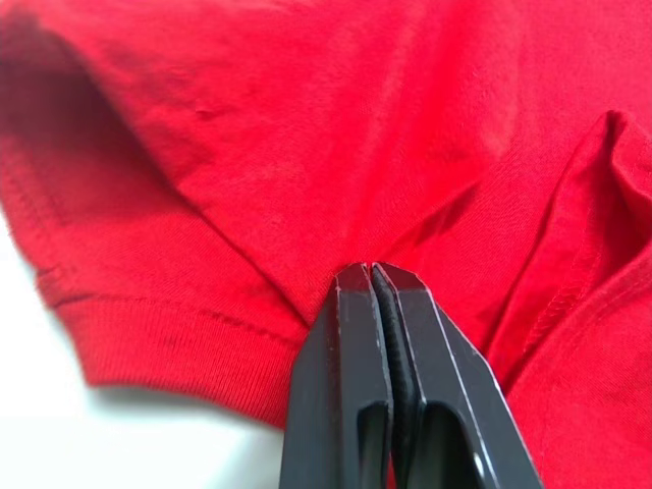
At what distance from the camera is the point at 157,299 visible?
8.3cm

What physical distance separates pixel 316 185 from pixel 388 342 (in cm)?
4.5

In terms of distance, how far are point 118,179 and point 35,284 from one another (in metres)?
0.03

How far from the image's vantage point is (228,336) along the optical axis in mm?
84

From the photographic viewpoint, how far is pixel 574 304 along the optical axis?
0.10 m

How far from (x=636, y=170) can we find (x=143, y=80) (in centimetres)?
13.1

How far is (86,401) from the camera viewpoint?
0.288 ft

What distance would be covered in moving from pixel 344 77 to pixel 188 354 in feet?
0.25

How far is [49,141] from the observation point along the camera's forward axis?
9.1 cm

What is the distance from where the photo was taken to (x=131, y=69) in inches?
3.27

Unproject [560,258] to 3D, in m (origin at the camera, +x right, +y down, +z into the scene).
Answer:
(0.061, 0.004, 0.103)

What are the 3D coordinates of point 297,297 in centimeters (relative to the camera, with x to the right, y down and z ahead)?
(-0.6, 1.2, 8.7)

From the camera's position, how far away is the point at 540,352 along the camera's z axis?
0.299 feet

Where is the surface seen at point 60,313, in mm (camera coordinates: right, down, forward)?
(-56, 15, 83)

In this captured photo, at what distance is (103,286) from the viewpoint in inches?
3.23

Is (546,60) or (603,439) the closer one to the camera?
(603,439)

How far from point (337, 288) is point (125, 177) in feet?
0.19

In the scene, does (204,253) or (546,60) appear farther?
(546,60)

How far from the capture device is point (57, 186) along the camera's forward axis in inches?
3.56
